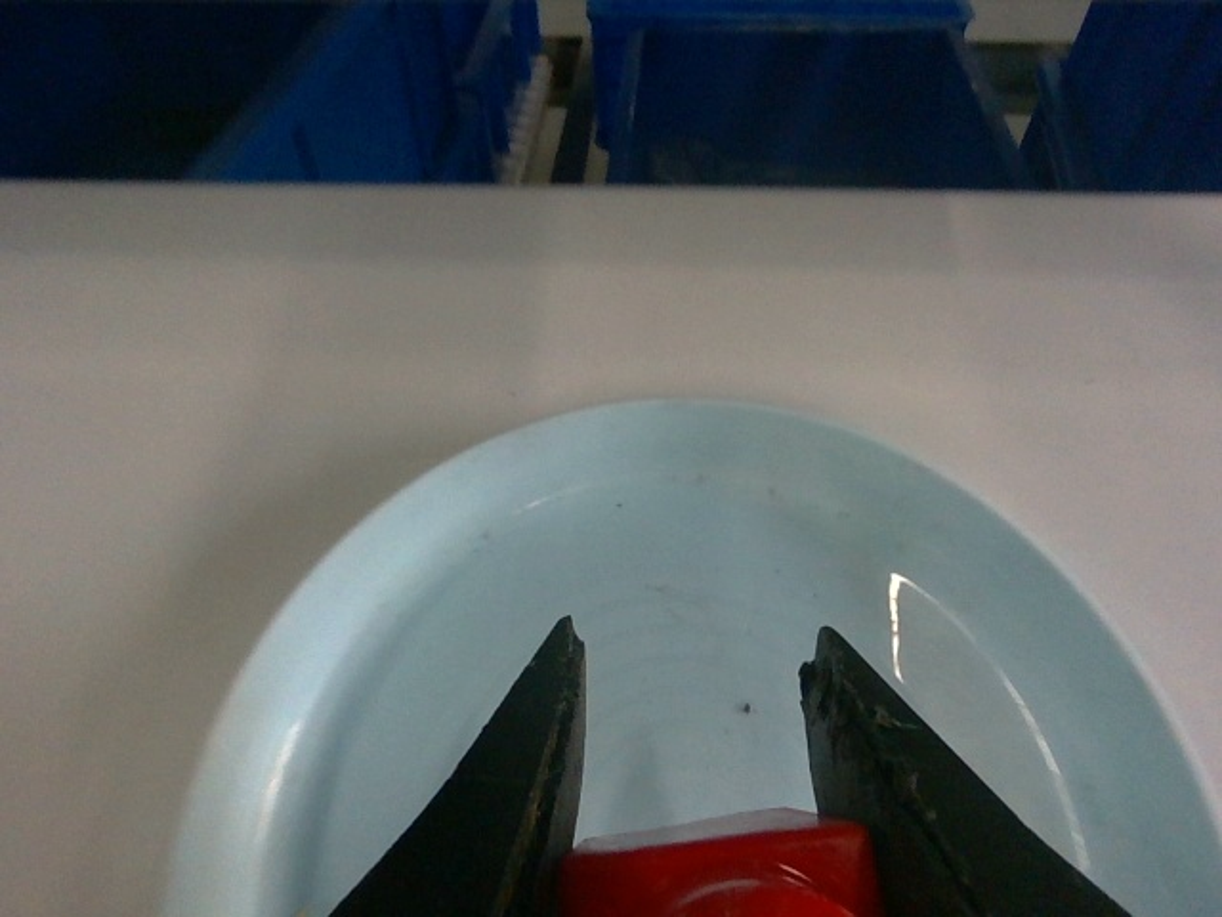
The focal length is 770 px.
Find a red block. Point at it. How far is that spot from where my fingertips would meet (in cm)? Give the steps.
Where the fingertips would meet: pixel (690, 646), depth ≈ 10.1 cm
Red block: pixel (724, 872), depth ≈ 7.0 cm
Ahead = object depth - fingertip depth = 7.0 - 10.1 = -3.1 cm
Right of the fingertips ≈ 0.0 cm
Down from the fingertips ≈ 1.4 cm
Total distance = √(ahead² + right² + down²) = √((-3.1)² + 0.0² + 1.4²) = 3.4 cm
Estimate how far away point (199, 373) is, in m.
0.22
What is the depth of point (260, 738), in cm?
15.5
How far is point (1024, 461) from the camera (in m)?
0.20
